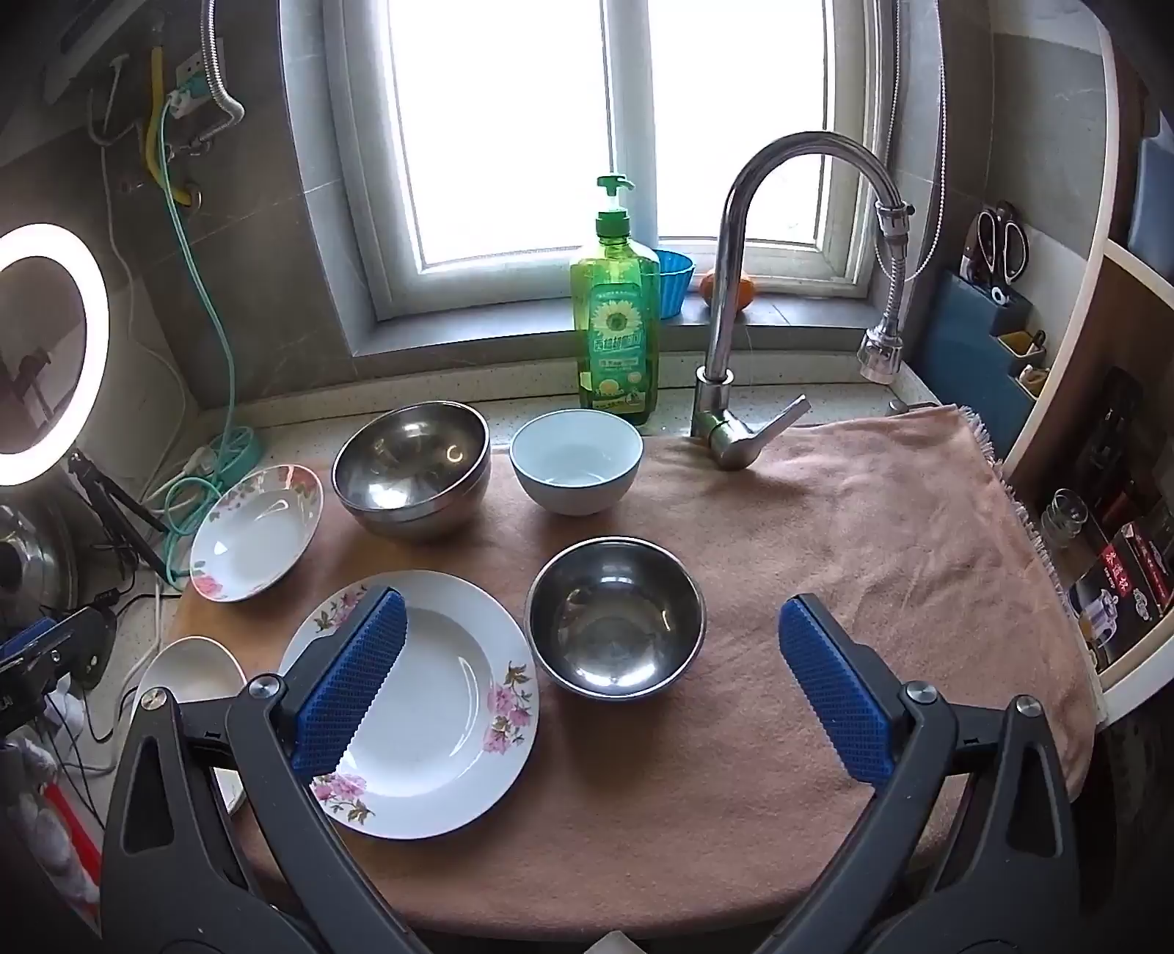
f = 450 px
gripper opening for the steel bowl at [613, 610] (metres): 0.11
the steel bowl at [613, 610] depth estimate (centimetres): 30
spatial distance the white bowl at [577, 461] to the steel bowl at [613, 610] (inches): 6
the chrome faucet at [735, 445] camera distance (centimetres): 39
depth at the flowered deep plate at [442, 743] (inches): 9
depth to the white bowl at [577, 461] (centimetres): 40
